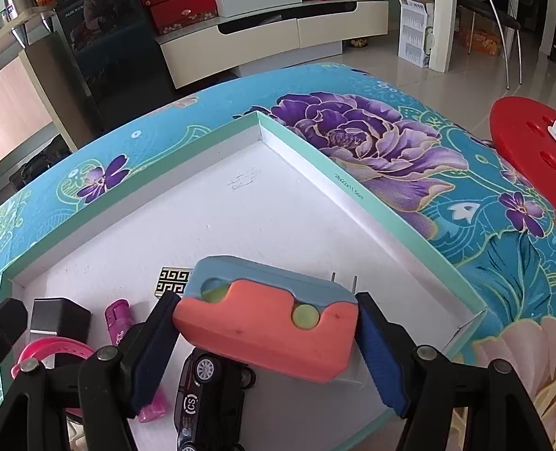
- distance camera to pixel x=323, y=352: 9.2 centimetres
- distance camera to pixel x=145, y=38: 85.0 centimetres
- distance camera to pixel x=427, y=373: 6.5 centimetres
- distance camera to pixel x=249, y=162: 24.0 centimetres
